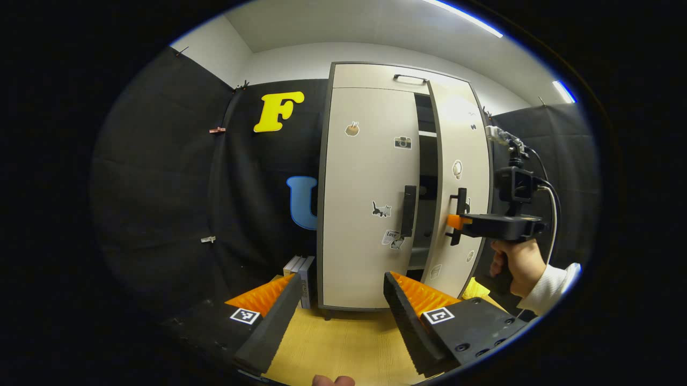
Tell me how much more distant point <373, 278> is than point <429, 273>. No need to be exact. Answer: approximately 8 cm
Has the shoe cabinet @ <375, 72> got more than 20 cm of space between it and the camera? Answer yes or no. Answer: yes
Tell me if point <264, 174> is nearer to the camera than 50 cm. Answer yes or no. Answer: no
From the camera's point of view, is point <447, 279> more than 100 cm away? Answer yes or no. Answer: no
Range to point <463, 217>? No need to be exact. Answer: approximately 31 cm
What's the range from the camera to point <267, 84>? No need to be exact. Answer: approximately 85 cm
what is distance of point <429, 137> to the camera
No need to be exact. Answer: approximately 45 cm
Quick check: how far is the shoe cabinet @ <375, 72> from point <463, 217>? No need to be exact. Answer: approximately 57 cm
